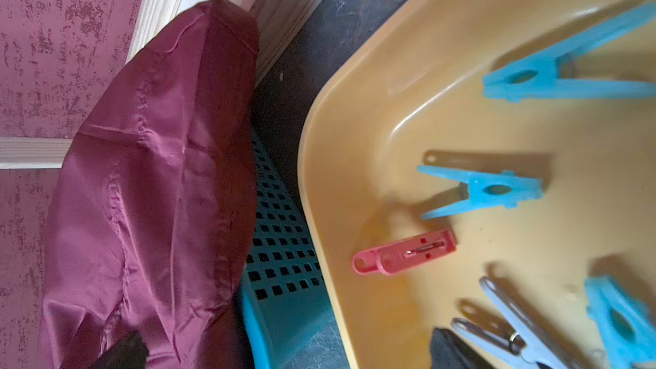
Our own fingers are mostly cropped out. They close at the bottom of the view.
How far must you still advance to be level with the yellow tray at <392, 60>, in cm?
Approximately 8.8 centimeters.

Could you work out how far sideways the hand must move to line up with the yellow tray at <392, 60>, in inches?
Right 2.0 inches.

